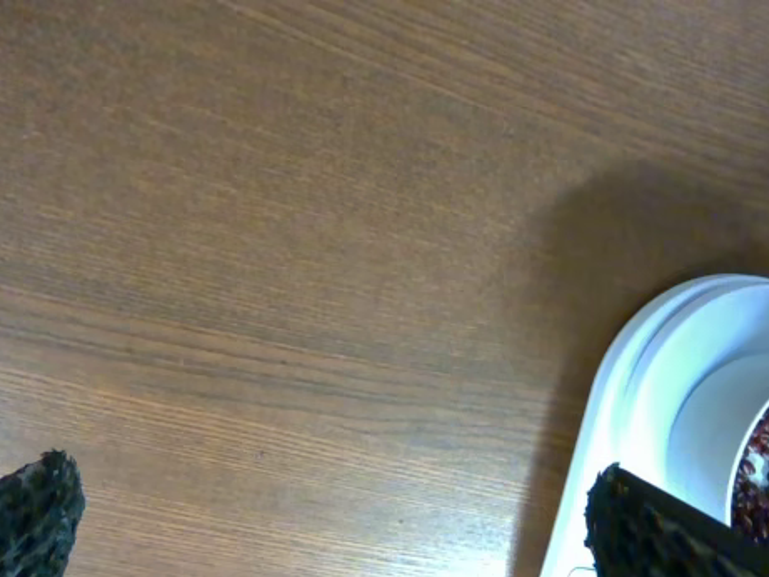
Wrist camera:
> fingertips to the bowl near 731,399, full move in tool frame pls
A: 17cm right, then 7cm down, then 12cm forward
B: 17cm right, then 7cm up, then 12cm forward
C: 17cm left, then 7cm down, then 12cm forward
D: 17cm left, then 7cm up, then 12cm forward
A
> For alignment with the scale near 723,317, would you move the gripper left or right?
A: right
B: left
A
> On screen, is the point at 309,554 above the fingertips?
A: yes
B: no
B
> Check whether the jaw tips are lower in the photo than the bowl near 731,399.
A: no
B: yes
B
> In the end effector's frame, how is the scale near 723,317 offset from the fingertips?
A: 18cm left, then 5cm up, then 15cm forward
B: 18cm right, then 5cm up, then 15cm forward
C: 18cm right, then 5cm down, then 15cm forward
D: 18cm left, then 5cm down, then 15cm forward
C
